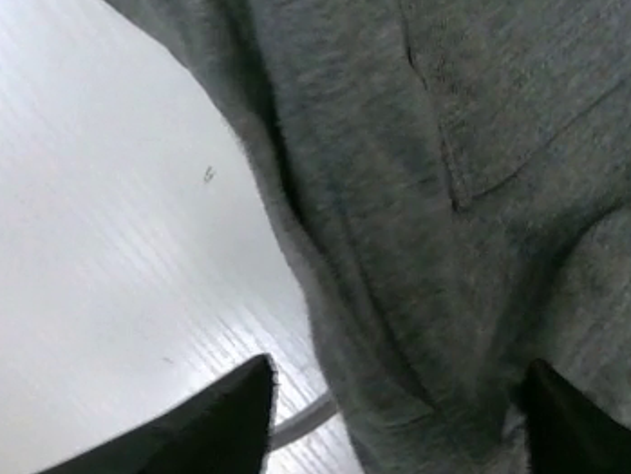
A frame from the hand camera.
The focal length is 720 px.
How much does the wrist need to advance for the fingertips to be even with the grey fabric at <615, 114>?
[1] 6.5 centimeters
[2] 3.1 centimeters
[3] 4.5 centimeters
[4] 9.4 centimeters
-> [1] 6.5 centimeters
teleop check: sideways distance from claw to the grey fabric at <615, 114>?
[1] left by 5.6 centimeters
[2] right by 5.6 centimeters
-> [2] right by 5.6 centimeters
